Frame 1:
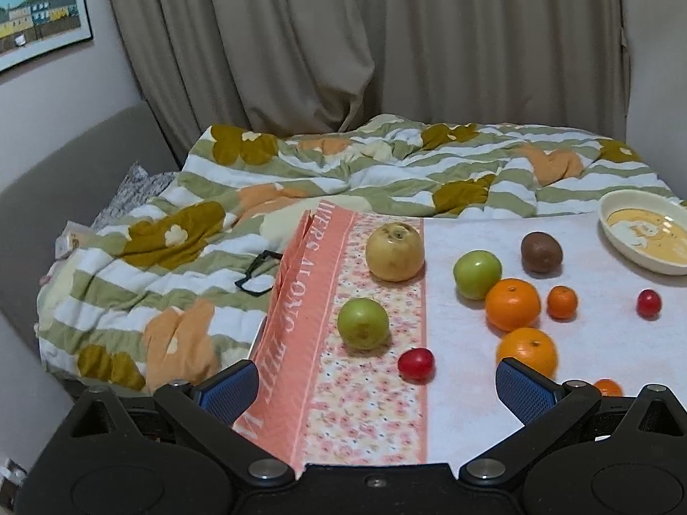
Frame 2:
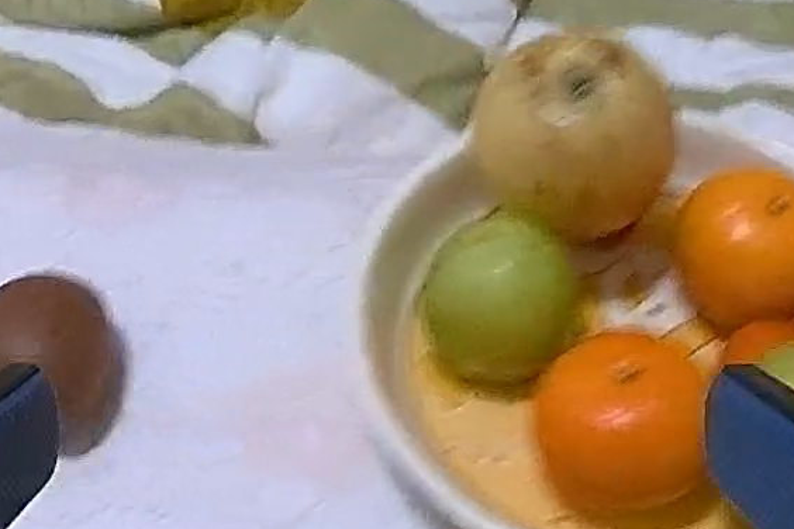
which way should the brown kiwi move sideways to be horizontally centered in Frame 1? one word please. left
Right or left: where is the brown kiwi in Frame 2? left
